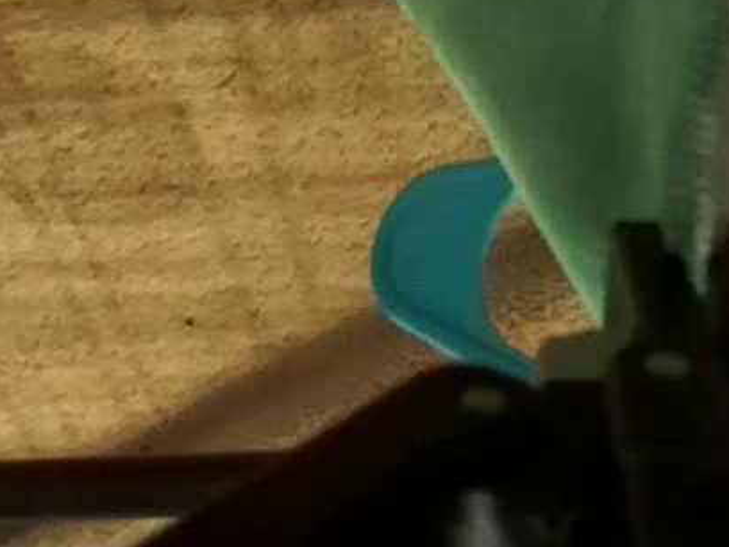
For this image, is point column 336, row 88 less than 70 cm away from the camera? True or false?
true

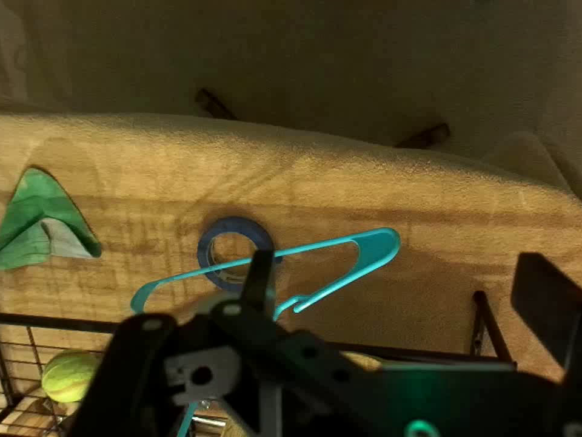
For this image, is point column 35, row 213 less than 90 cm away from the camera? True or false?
true

